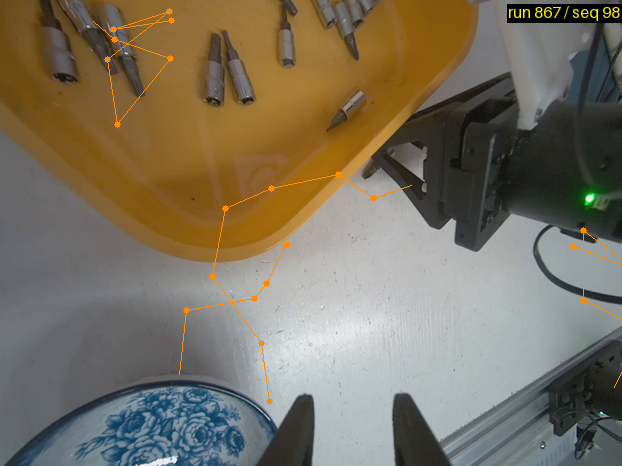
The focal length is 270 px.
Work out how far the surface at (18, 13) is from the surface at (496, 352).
455 millimetres
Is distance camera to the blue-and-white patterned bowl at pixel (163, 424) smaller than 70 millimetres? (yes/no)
No
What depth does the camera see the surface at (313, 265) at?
211 millimetres
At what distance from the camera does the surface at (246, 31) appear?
187 millimetres
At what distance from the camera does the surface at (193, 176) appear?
176 millimetres
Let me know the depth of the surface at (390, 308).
241 millimetres
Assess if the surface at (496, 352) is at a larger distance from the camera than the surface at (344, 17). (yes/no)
Yes
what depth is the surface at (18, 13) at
144 millimetres
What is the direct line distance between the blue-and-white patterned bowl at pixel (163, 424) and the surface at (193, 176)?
139 millimetres
